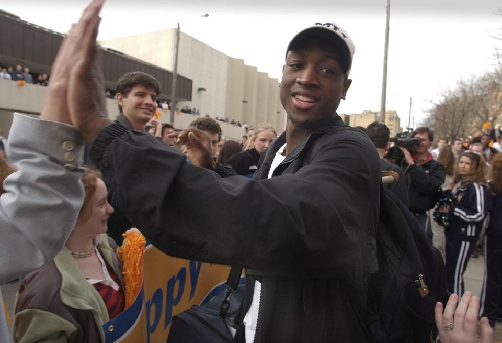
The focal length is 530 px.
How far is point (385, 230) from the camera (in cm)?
157.2
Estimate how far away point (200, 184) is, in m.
1.32
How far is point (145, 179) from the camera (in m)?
1.31
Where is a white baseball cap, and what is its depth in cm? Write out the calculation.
Location: (335, 36)
Endpoints: (305, 28), (354, 50)
Span in pixels = sqrt((354 - 305)^2 + (50 - 28)^2) = 54 px
True span ≈ 16.1 cm
Distance from the camera = focal length * true span / span in pixels = 530 * 16.1 / 54 = 158.0 cm
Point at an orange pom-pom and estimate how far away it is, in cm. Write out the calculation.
Location: (132, 263)
Endpoints: (127, 307), (132, 230)
Span in pixels = sqrt((132 - 127)^2 + (307 - 230)^2) = 77 px
True span ≈ 29.8 cm
Distance from the camera = focal length * true span / span in pixels = 530 * 29.8 / 77 = 205.1 cm
